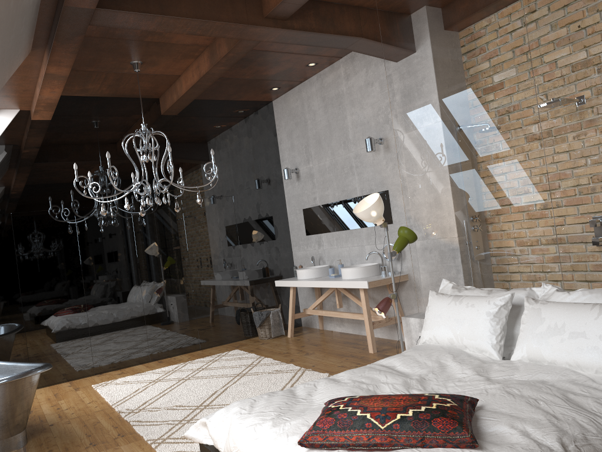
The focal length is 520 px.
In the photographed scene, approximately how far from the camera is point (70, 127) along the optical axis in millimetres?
6276

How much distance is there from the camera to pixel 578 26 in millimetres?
3205

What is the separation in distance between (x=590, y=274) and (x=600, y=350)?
79 cm

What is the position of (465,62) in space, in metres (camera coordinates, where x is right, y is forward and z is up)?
(1.25, 3.95, 1.24)

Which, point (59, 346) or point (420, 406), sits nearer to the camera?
point (420, 406)

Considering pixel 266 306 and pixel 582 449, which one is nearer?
pixel 582 449

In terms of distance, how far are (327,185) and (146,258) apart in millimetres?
2491

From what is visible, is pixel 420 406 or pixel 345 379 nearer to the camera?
pixel 420 406

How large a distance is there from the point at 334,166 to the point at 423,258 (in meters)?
2.39

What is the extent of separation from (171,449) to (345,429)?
1764mm

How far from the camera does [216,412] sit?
3.01 meters

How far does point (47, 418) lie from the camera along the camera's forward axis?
4.63 m

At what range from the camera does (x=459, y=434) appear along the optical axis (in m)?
2.02

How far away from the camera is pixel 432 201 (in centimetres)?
438

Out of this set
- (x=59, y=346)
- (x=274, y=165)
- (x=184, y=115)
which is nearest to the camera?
(x=59, y=346)

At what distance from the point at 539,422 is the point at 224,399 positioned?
2908 mm

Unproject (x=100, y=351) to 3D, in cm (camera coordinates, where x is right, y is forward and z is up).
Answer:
(-239, 623, -150)

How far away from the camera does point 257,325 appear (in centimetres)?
696

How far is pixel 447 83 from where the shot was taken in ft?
13.5

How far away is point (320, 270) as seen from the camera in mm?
6601

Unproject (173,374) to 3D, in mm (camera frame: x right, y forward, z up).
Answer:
(-1383, 5663, -1606)

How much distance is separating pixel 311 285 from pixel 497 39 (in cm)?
352

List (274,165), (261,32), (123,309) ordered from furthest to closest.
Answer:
(274,165) > (123,309) > (261,32)
